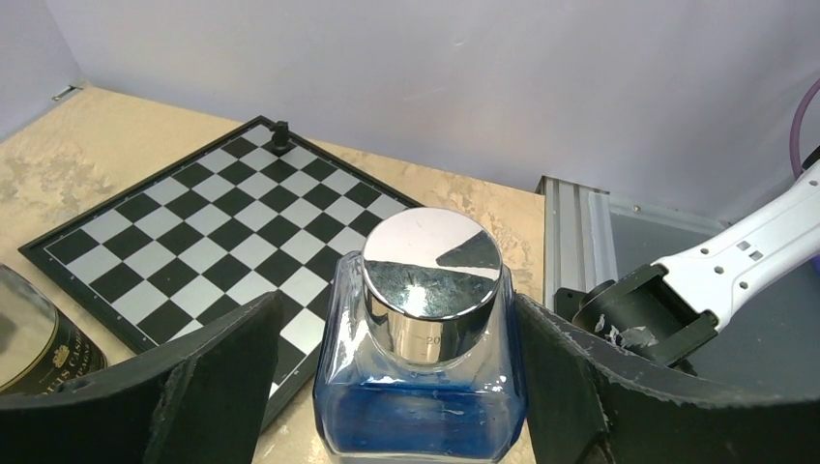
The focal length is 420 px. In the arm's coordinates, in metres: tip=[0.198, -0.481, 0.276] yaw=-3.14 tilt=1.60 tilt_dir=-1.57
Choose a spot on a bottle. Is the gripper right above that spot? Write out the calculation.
Bottle: at (420, 391)
Where the gripper would land: (394, 303)
Offset right in the picture ≈ 0.007 m
Offset up in the picture ≈ -0.039 m
Picture right, in the arm's axes = (cos(yaw), sin(yaw)) = (cos(-3.14), sin(-3.14)) = (-1.000, -0.002)
Picture up, in the arm's axes = (-sin(yaw), cos(yaw)) = (0.002, -1.000)
Move = offset right · picture right + offset up · picture up = 0.007 · (-1.000, -0.002) + (-0.039) · (0.002, -1.000) = (-0.007, 0.039) m
Goal = tip + move = (0.198, -0.481) + (-0.007, 0.039) = (0.191, -0.442) m
Length of the move = √((-0.007)² + 0.039²) = 0.040 m
Lined up (within 0.02 m)? 0.040 ≥ 0.02, so no
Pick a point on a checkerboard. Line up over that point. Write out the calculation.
Checkerboard: at (237, 226)
Where the gripper would land: (394, 303)
Offset right in the picture ≈ -0.167 m
Offset up in the picture ≈ 0.240 m
Picture right, in the arm's axes = (cos(yaw), sin(yaw)) = (cos(-3.14), sin(-3.14)) = (-1.000, -0.002)
Picture up, in the arm's axes = (-sin(yaw), cos(yaw)) = (0.002, -1.000)
Move = offset right · picture right + offset up · picture up = -0.167 · (-1.000, -0.002) + 0.240 · (0.002, -1.000) = (0.167, -0.240) m
Goal = tip + move = (0.198, -0.481) + (0.167, -0.240) = (0.365, -0.721) m
Length of the move = √(0.167² + (-0.240)²) = 0.292 m
Lined up before moving (within 0.02 m)? 0.292 ≥ 0.02, so no
